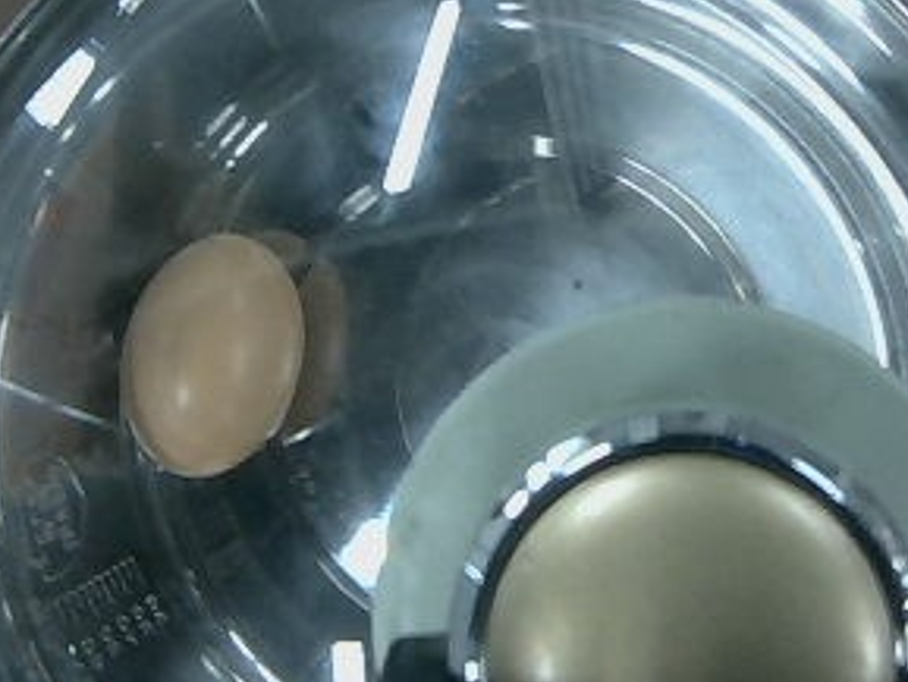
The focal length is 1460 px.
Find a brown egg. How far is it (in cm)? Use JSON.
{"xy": [221, 331], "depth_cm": 26.3}
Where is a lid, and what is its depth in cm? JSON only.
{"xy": [868, 29], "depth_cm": 23.8}
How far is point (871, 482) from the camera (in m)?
0.158
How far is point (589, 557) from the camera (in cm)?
14.2
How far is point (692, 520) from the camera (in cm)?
14.2
